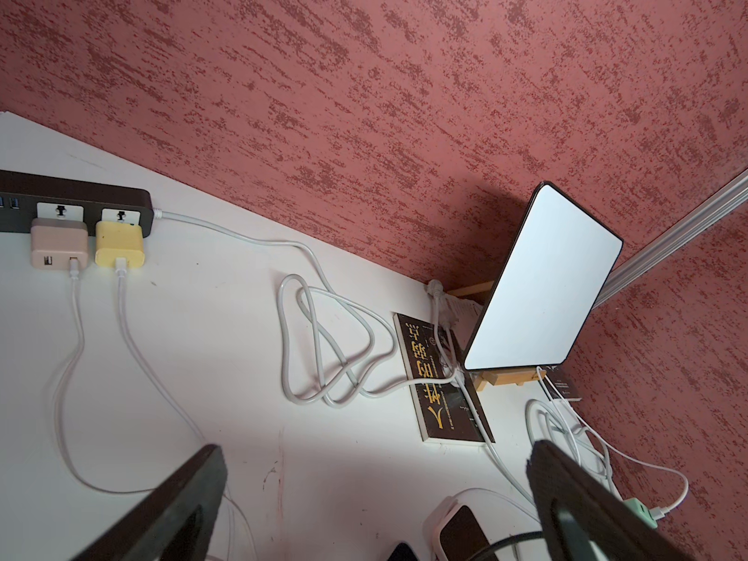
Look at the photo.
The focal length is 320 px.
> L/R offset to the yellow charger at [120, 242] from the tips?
left: 0.282 m
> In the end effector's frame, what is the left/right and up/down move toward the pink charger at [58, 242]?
left: 0.313 m; down: 0.022 m
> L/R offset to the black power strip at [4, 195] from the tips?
left: 0.344 m
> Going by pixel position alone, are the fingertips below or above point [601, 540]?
above
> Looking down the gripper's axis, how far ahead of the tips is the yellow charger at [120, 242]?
0.263 m
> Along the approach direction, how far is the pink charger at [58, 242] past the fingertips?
0.229 m
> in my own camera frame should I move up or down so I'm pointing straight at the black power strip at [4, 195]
up
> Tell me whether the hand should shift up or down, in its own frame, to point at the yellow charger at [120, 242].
down
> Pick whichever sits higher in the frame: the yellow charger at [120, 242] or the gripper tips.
the yellow charger at [120, 242]
